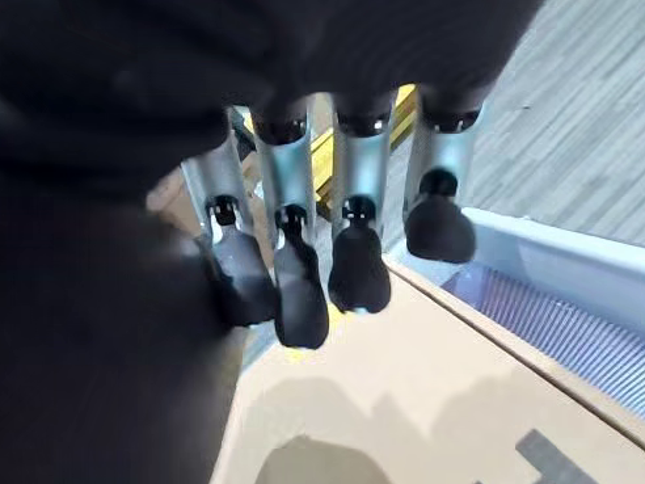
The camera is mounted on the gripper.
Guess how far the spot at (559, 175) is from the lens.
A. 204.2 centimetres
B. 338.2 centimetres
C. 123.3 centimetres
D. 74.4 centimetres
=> C
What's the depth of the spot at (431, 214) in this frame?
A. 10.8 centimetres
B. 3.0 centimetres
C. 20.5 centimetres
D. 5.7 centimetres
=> A
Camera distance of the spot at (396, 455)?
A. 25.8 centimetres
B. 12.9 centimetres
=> A
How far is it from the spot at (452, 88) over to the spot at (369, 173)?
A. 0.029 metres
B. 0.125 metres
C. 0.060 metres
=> A
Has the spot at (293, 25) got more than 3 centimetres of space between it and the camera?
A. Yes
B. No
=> A
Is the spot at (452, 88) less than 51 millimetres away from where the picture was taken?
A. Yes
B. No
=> B
